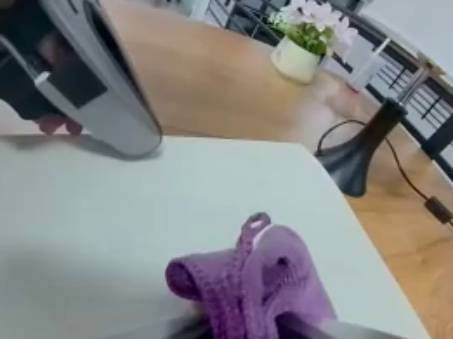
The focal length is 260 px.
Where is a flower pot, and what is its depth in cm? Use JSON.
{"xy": [290, 59], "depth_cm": 58.5}
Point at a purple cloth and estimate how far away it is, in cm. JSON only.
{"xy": [243, 285], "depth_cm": 10.2}
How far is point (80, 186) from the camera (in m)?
0.13
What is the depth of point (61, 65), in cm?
9.6
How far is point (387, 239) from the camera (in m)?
0.34
